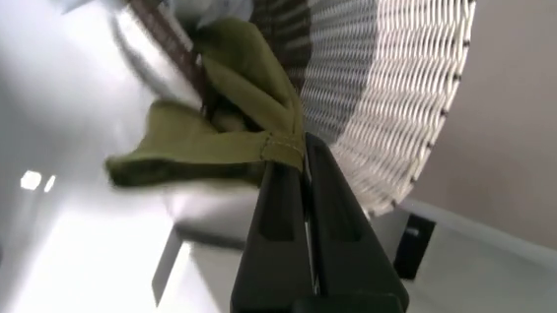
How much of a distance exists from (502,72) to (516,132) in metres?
0.16

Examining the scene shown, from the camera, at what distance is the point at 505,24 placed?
80.7cm

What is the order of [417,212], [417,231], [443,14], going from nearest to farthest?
[443,14] → [417,212] → [417,231]

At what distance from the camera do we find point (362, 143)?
44.8 cm

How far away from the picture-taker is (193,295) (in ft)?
1.77

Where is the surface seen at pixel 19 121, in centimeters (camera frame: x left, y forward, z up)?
(45.1, 53.5, 6.1)

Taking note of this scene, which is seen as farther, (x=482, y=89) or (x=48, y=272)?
(x=482, y=89)

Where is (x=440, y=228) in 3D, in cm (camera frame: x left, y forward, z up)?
(-50.0, 99.5, -22.4)

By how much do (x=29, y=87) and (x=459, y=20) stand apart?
65.8cm

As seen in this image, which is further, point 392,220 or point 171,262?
point 392,220

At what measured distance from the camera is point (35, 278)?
606 millimetres

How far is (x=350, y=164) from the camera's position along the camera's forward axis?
44.2 cm

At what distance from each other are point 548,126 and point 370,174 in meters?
0.56

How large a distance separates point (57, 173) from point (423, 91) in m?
0.63

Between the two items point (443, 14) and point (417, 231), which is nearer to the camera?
point (443, 14)

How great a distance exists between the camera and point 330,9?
20.38 inches

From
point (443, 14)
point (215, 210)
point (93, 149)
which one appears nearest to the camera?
point (443, 14)

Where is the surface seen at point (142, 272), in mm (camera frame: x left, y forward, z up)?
(303, 700, -258)

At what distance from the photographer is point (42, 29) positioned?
1.715 ft

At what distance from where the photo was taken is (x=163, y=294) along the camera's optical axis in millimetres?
632

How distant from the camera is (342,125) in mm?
487

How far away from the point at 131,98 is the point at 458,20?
555mm

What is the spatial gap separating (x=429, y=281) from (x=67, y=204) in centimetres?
99.2
